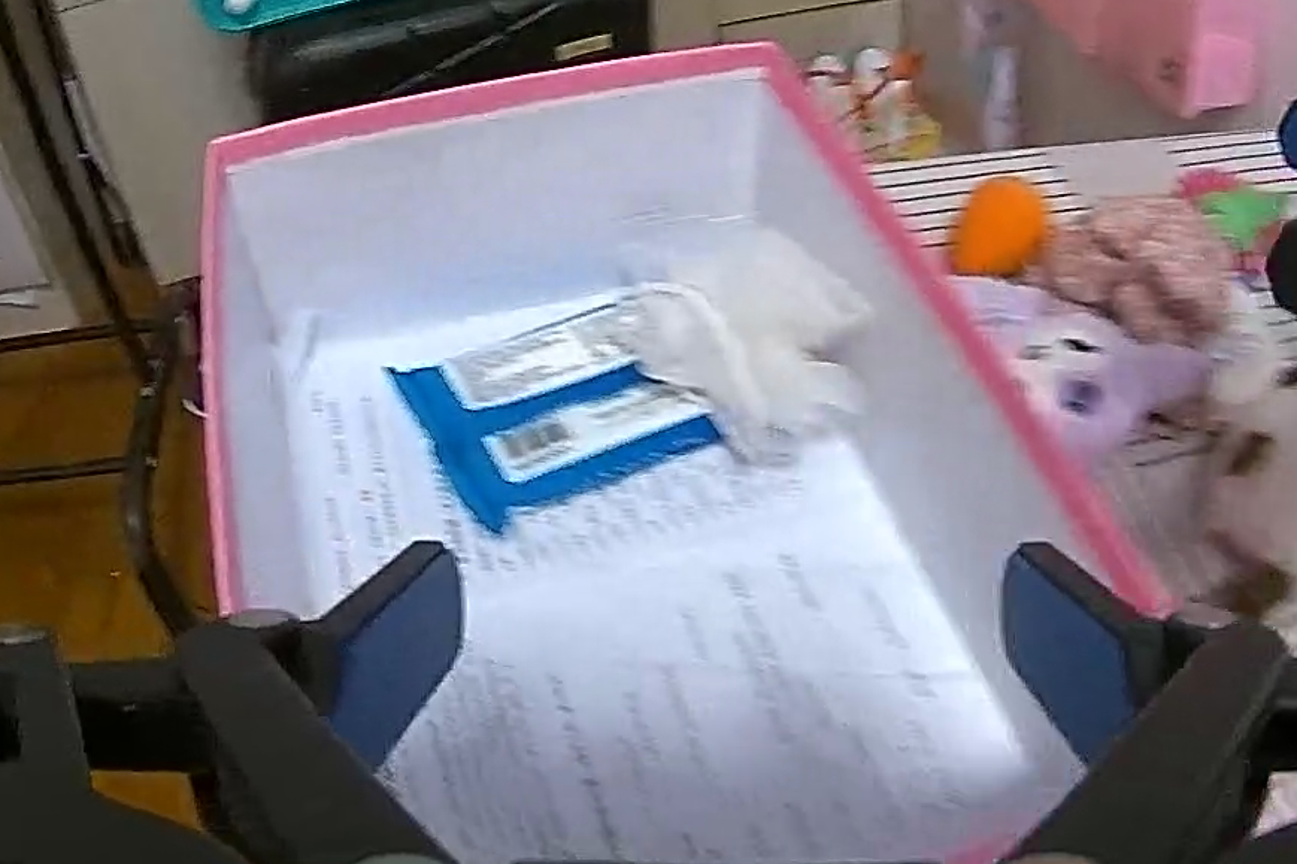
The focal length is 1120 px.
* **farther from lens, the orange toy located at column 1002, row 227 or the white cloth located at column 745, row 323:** The orange toy.
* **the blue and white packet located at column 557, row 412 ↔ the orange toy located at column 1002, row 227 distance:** 201 millimetres.
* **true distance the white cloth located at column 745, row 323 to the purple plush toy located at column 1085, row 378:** 127 millimetres.
